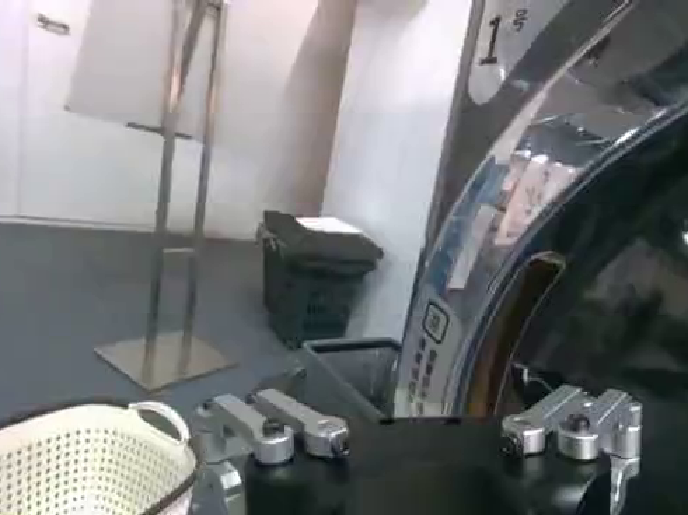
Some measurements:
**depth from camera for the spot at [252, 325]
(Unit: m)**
1.974 m, roughly.

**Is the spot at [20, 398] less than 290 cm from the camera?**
yes

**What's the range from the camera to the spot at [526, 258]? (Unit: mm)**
Roughly 232 mm from the viewpoint.

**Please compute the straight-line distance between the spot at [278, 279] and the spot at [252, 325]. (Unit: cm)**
It's about 30.5 cm.

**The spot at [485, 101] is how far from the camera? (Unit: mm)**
The camera is 304 mm from the spot at [485, 101].

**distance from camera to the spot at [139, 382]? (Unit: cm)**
Looks like 140.3 cm.

